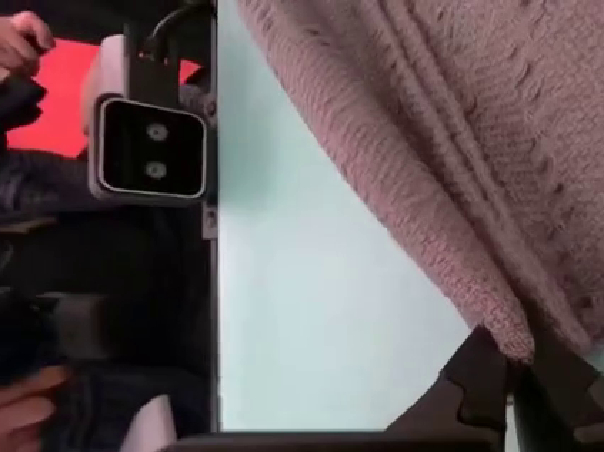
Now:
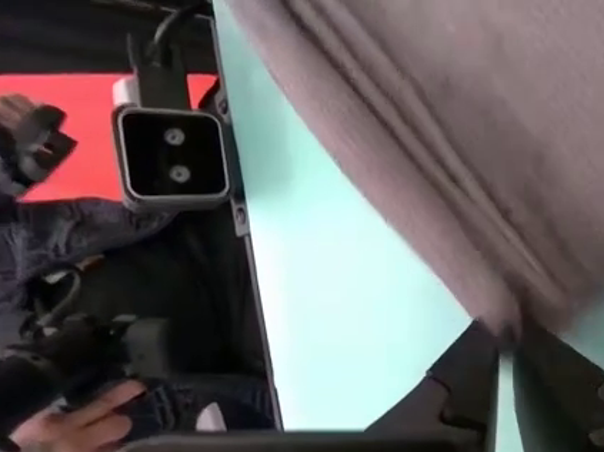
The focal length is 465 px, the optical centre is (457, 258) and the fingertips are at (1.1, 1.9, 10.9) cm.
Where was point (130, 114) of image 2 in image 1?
[114, 103]
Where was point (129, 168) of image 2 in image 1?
[104, 158]
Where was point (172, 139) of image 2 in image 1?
[154, 133]
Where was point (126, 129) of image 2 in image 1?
[108, 117]
